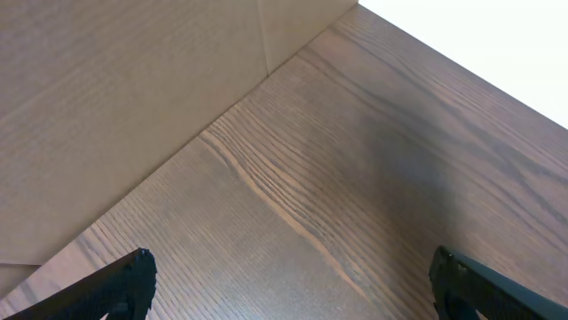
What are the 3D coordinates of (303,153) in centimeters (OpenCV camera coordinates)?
(2.4, -1.0, 38.0)

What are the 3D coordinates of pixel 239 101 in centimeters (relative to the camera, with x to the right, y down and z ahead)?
(-6.6, -8.4, 41.3)

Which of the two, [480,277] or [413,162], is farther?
[413,162]

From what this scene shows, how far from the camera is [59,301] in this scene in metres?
0.06

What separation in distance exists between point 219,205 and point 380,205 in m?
0.20

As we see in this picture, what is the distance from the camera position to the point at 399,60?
0.44 m

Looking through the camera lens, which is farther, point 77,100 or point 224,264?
point 224,264

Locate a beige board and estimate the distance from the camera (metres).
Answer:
(106,98), 0.254 metres

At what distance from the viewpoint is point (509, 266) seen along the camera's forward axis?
32.4cm

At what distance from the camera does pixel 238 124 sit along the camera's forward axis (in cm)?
39.8

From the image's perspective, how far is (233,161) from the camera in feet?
1.23

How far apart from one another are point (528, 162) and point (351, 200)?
0.24 metres

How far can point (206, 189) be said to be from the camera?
0.36m

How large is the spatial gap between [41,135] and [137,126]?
0.273ft

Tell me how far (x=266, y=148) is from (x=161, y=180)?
14.1cm

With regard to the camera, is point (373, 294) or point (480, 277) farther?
point (373, 294)

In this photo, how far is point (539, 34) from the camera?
0.33 meters

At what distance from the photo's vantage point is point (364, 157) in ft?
1.24
